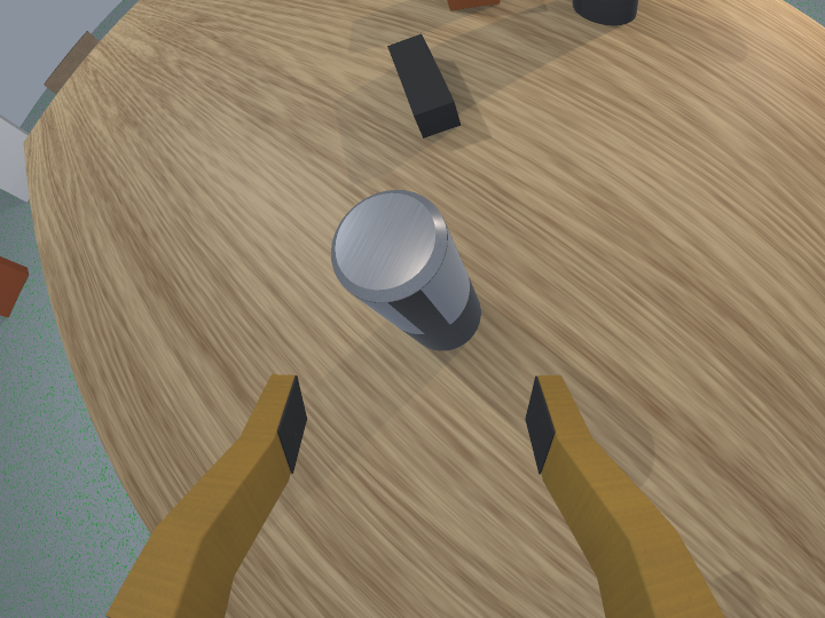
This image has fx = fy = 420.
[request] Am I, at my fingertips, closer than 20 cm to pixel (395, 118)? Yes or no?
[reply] no
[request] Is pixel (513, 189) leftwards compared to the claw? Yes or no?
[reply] no
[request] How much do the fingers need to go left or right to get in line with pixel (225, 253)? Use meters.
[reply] 0.182 m to the left
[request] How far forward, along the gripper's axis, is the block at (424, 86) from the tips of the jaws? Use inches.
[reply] 11.1 in
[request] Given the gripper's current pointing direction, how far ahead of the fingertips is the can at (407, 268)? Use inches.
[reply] 2.4 in
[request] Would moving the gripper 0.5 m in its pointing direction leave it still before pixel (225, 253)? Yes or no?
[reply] no
